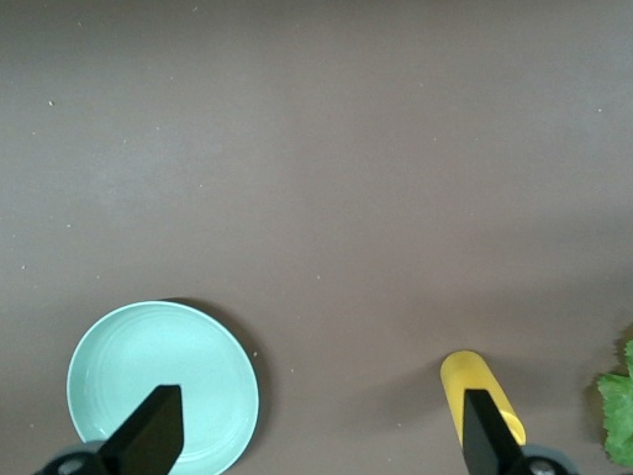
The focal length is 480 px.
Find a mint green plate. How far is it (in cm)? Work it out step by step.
Location: (146, 346)
Opposite edges: (80, 341), (249, 437)
Span in pixels = sqrt((249 - 80)^2 + (437 - 341)^2) = 194 px
True span: about 19.8 cm
Depth = focal length * true span / span in pixels = 480 * 19.8 / 194 = 49.0 cm
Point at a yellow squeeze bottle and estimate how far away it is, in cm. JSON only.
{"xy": [463, 370], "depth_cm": 43.8}
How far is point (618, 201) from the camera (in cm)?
46.3
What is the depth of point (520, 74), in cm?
45.7
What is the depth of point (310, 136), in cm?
47.3
